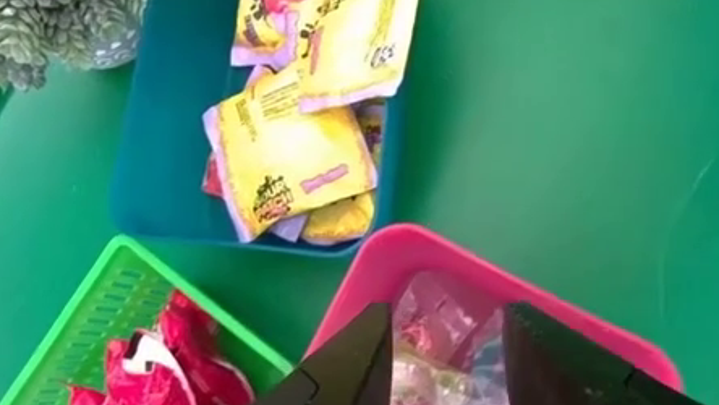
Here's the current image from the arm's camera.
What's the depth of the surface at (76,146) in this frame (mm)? That's 337 mm.
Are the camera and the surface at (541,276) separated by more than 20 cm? yep
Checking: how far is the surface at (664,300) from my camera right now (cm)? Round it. The depth is 24 cm.
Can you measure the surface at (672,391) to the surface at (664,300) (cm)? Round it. Straight line: 20 cm.
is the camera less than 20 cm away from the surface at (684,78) nope
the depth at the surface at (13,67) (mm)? 272 mm.
